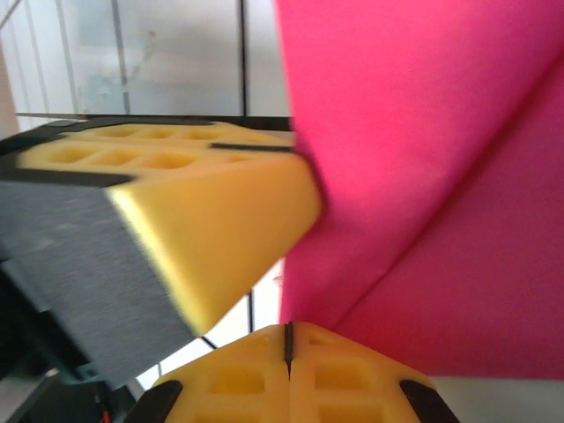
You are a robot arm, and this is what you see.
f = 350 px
Depth of pixel <322, 55> from the viewer (m)?
Answer: 0.074
Pixel <406, 136> — depth (m)?
Answer: 0.067
Am I right that pixel <496, 279> is closer to the camera than pixel <303, 267>, or not?
Answer: yep
dist pixel <322, 55> to pixel <498, 371> (m)?
Answer: 0.074
Quick one: depth of pixel <498, 371> (m)?
Answer: 0.068
How far is it from pixel <187, 338> over to pixel <270, 236> (m)?
Answer: 0.027
